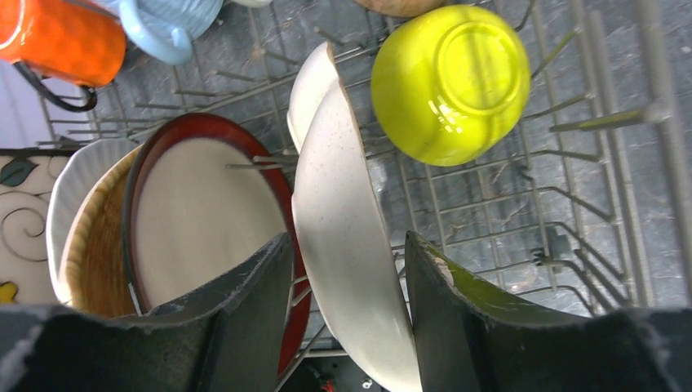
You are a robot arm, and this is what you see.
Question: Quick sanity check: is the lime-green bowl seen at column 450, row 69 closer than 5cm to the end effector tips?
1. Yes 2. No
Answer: 2. No

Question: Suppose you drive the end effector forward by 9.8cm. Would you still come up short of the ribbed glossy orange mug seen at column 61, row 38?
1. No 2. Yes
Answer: 2. Yes

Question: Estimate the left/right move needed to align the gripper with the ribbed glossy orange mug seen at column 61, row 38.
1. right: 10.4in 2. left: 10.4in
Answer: 2. left: 10.4in

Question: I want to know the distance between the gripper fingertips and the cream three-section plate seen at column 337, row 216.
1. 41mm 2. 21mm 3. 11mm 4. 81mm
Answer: 2. 21mm

